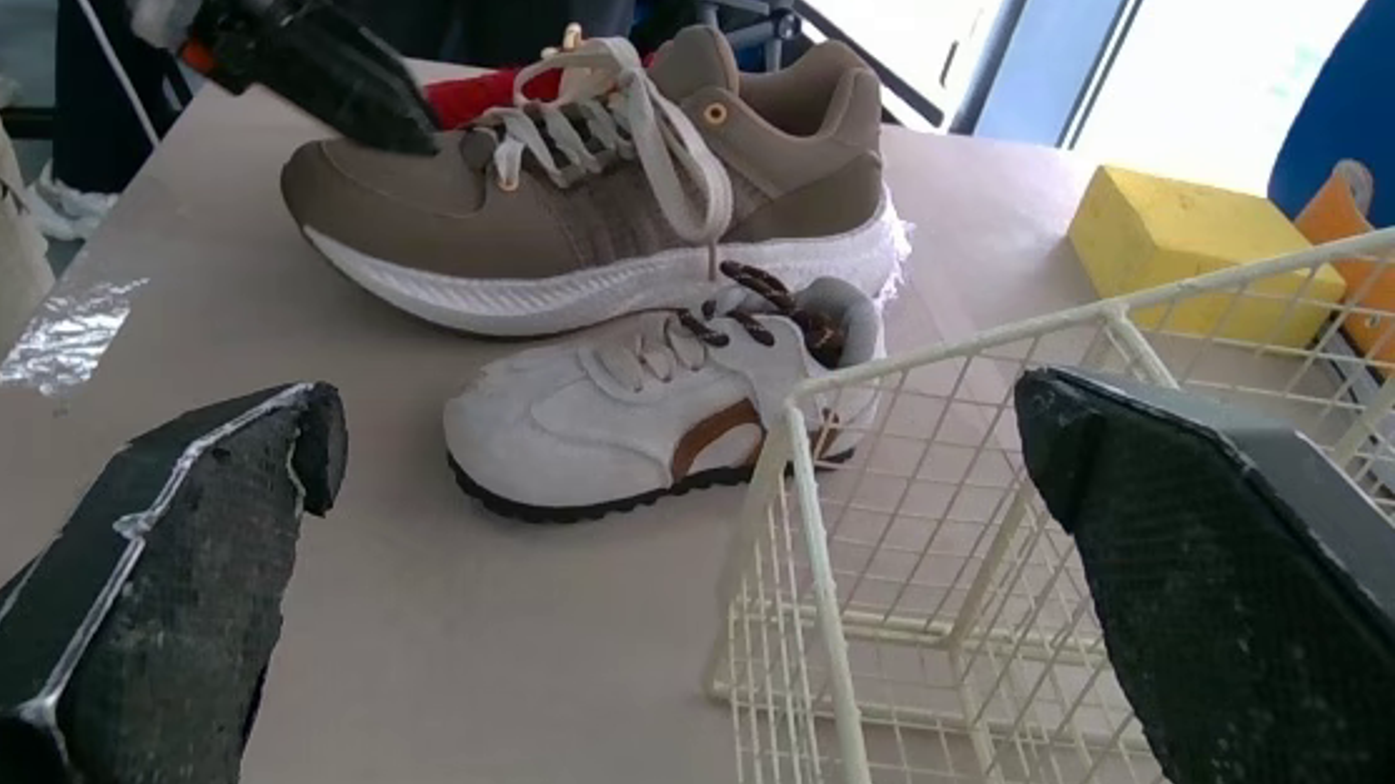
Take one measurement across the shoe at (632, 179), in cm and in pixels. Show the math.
Physical size ~ 25.4 cm
Edge pixels: (295, 219), (877, 150)
Size in pixels = sqrt((877 - 295)**2 + (219 - 150)**2) = 586 px
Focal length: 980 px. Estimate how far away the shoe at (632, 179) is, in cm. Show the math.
Depth = focal length * physical size / size in pixels = 980 * 25.4 / 586 = 42.5 cm
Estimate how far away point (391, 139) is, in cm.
39.5
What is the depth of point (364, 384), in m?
0.388
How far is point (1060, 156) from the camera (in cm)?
67.5
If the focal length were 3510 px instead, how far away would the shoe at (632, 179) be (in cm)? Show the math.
Depth = focal length * physical size / size in pixels = 3510 * 25.4 / 586 = 152.1 cm
